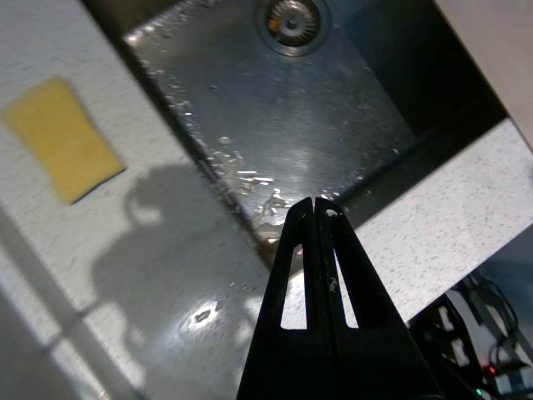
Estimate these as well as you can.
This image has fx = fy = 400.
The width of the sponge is 6 cm.
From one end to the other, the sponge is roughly 10 cm.
